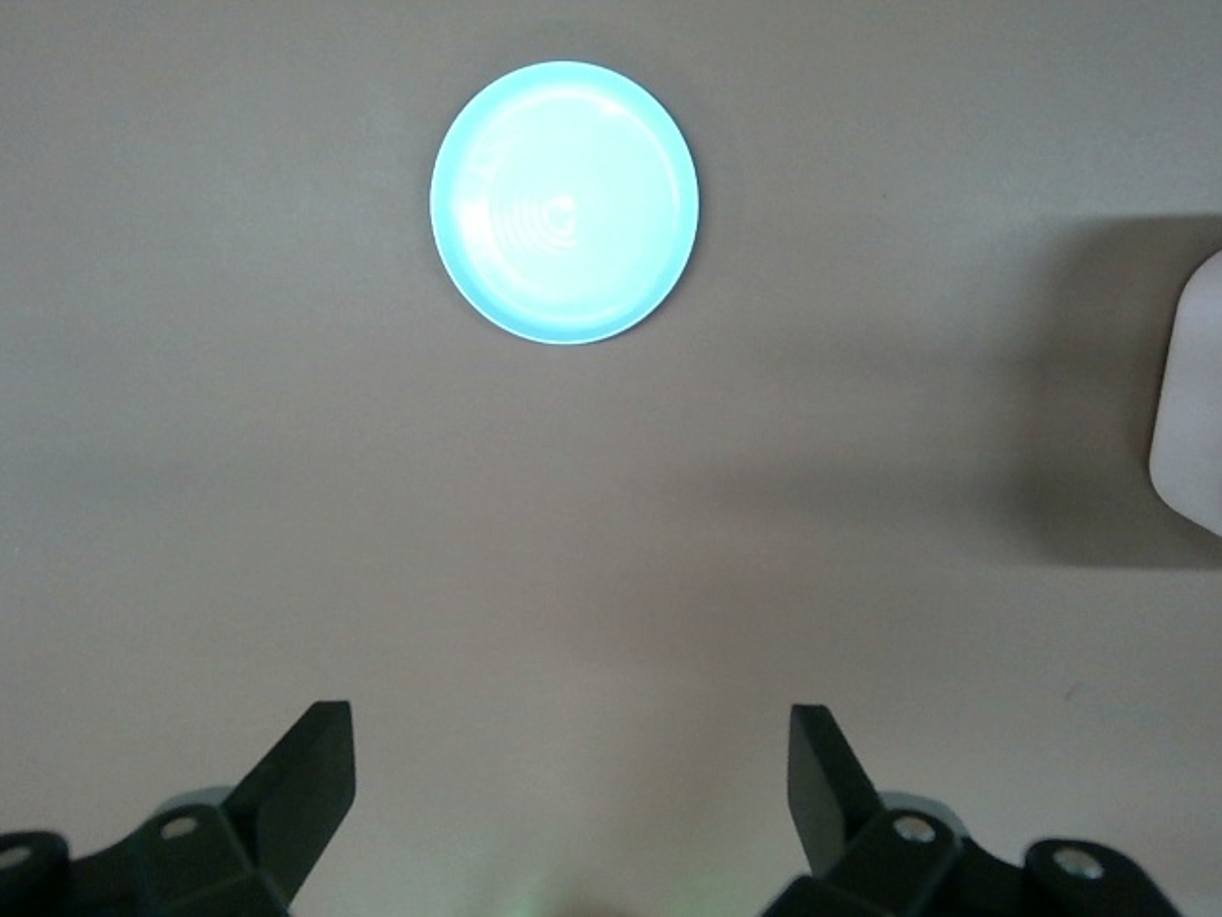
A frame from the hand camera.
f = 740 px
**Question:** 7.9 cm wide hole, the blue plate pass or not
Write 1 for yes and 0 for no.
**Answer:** 0

